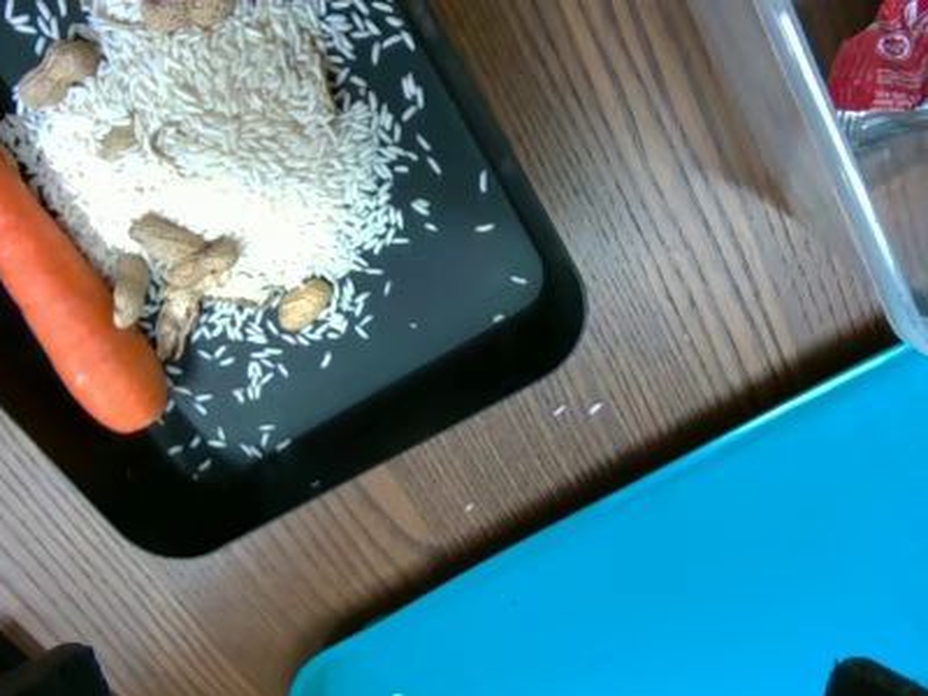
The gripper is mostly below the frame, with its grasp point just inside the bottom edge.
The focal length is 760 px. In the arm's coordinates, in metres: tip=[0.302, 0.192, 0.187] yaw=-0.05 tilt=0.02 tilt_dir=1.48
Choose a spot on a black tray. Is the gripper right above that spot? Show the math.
Black tray: pixel (472, 332)
Where the gripper would land: (465, 283)
Offset right in the picture ≈ 0.003 m
Offset up in the picture ≈ -0.019 m
Picture right, in the arm's axes = (cos(yaw), sin(yaw)) = (cos(-0.05), sin(-0.05)) = (0.999, -0.050)
Picture up, in the arm's axes = (-sin(yaw), cos(yaw)) = (0.050, 0.999)
Move = offset right × picture right + offset up × picture up = 0.003 × (0.999, -0.050) + (-0.019) × (0.050, 0.999) = (0.002, -0.019) m
Target = tip + move = (0.302, 0.192) + (0.002, -0.019) = (0.304, 0.173) m
Length of the move = √(0.002² + (-0.019)²) = 0.019 m
Lined up (within 0.02 m)? 0.019 < 0.02, so yes
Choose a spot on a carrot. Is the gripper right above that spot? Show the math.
Carrot: pixel (105, 363)
Where the gripper would land: (465, 283)
Offset right in the picture ≈ -0.122 m
Offset up in the picture ≈ -0.022 m
Picture right, in the arm's axes = (cos(yaw), sin(yaw)) = (cos(-0.05), sin(-0.05)) = (0.999, -0.050)
Picture up, in the arm's axes = (-sin(yaw), cos(yaw)) = (0.050, 0.999)
Move = offset right × picture right + offset up × picture up = -0.122 × (0.999, -0.050) + (-0.022) × (0.050, 0.999) = (-0.123, -0.016) m
Target = tip + move = (0.302, 0.192) + (-0.123, -0.016) = (0.179, 0.176) m
Length of the move = √((-0.123)² + (-0.016)²) = 0.124 m
Lined up (within 0.02 m)? 0.124 ≥ 0.02, so no
